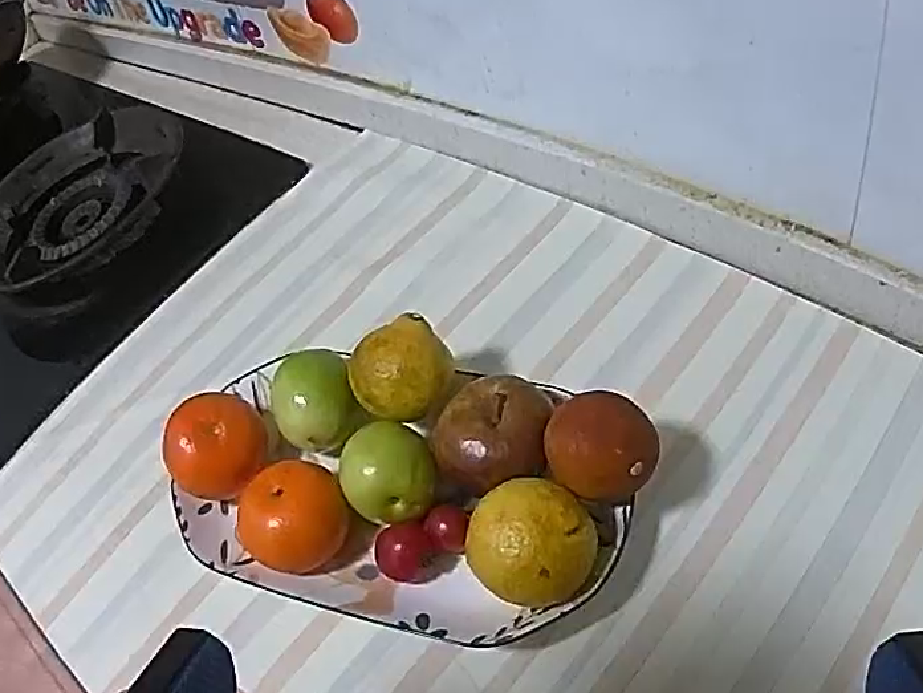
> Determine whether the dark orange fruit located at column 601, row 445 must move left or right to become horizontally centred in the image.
left
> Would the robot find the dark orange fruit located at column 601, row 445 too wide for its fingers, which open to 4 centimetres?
yes
